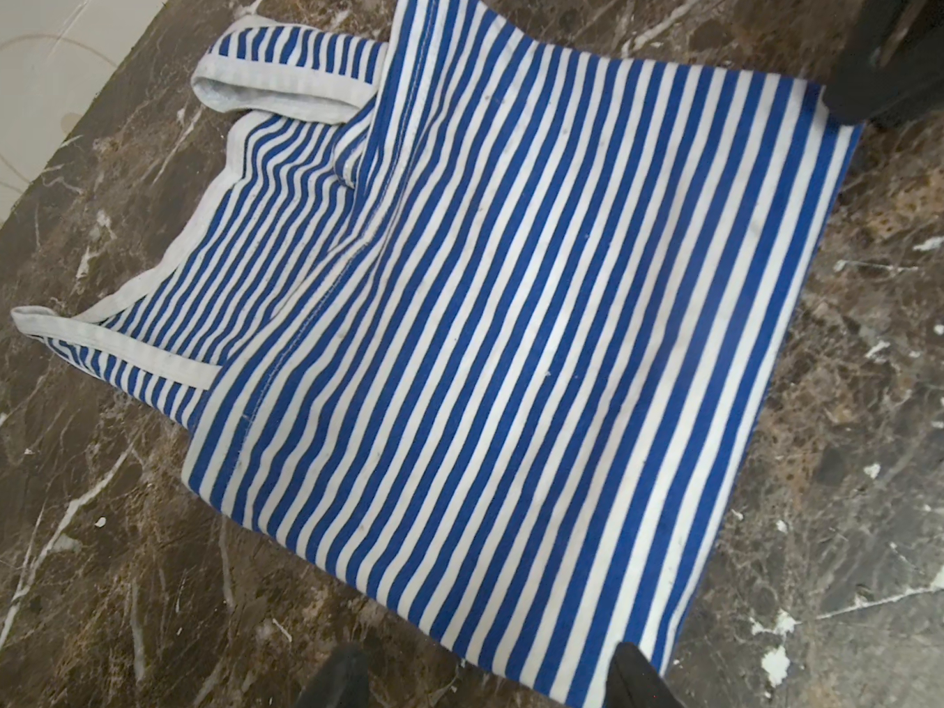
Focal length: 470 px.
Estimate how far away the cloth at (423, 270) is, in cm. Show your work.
Actual size ~ 24.3 cm
Opposite edges: (312, 562), (516, 29)
Apparent size = sqrt((516 - 312)**2 + (562 - 29)**2) = 571 px
Distance from the camera = focal length * actual size / apparent size = 470 * 24.3 / 571 = 20.0 cm
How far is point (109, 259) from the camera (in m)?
0.279
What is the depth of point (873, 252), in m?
0.170
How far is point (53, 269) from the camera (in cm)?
29.0
